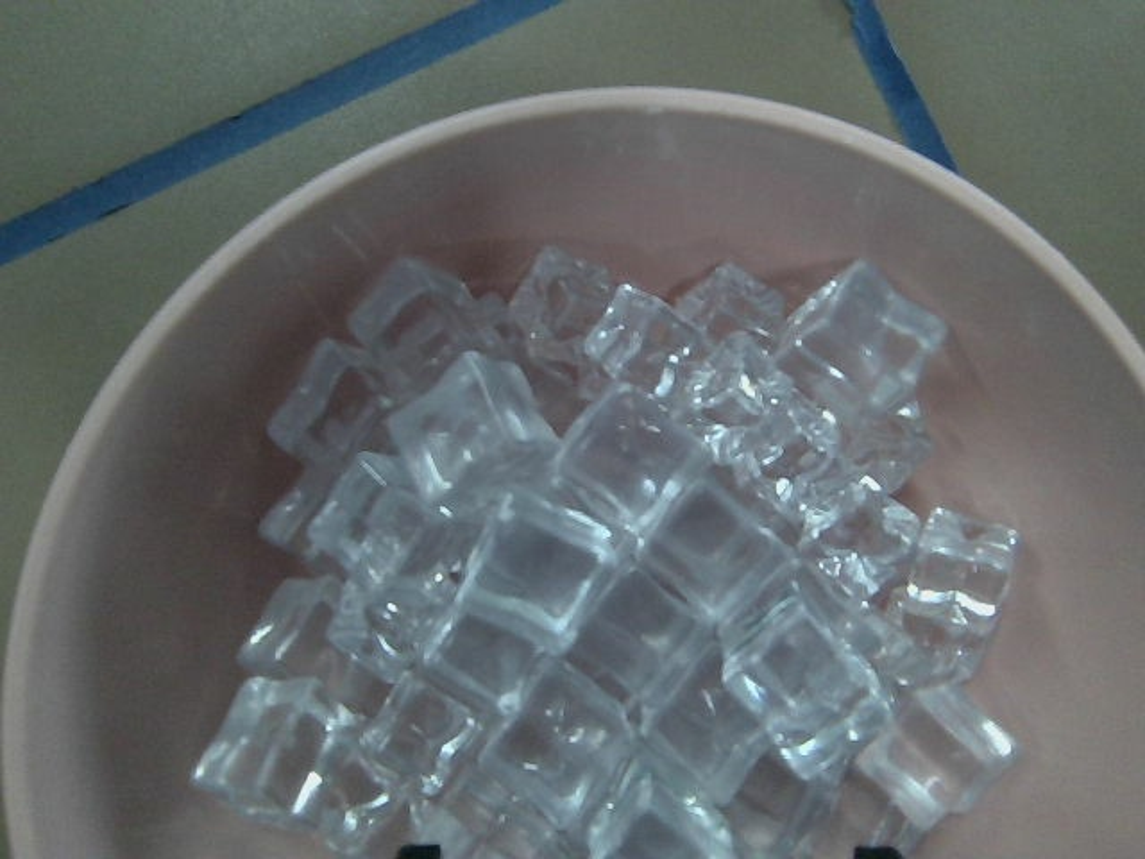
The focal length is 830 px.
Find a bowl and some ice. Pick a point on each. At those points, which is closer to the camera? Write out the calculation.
Bowl: pixel (149, 580), depth ≈ 15.0 cm
Ice: pixel (856, 348), depth ≈ 17.2 cm
Compare the depths: 15.0 < 17.2
Closer: bowl
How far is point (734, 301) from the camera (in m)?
0.18
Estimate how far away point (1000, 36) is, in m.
0.24
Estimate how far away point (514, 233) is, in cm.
16.7
